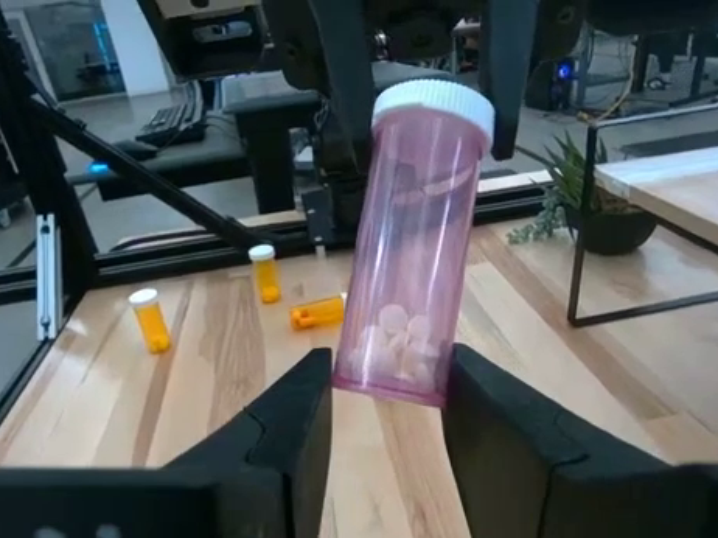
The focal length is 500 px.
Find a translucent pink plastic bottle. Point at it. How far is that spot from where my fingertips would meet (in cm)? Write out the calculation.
Where the fingertips would meet: at (386, 368), depth ≈ 10.9 cm
Translucent pink plastic bottle: at (407, 248), depth ≈ 10.2 cm
Forward = object depth - fingertip depth = 10.2 - 10.9 = -0.7 cm
Right of the fingertips ≈ 0.4 cm
Down from the fingertips ≈ -2.6 cm
Straight-line distance = √(forward² + right² + down²) = √((-0.7)² + 0.4² + (-2.6)²) = 2.7 cm
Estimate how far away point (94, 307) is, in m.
0.620
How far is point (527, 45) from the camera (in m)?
0.112
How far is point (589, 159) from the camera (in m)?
0.384
